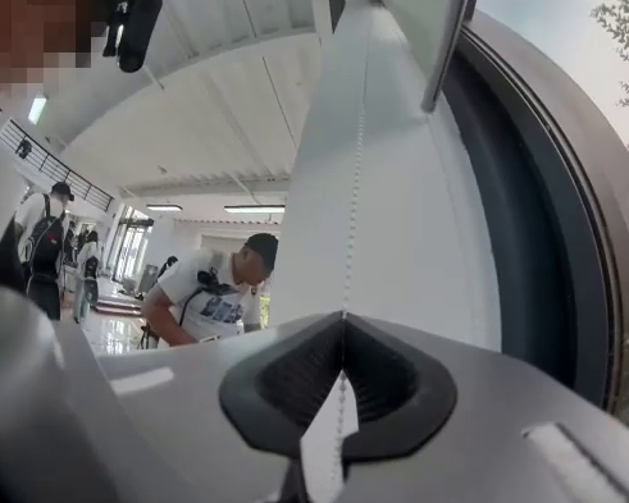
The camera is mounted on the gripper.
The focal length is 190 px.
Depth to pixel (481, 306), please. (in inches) roughly 5.8 inches
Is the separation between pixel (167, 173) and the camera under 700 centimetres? yep
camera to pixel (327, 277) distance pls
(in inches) roughly 7.3 inches
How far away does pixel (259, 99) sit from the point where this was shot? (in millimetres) roughly 1497 millimetres
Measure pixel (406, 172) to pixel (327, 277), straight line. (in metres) roughly 0.151 metres
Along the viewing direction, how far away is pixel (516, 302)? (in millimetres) roughly 116 millimetres
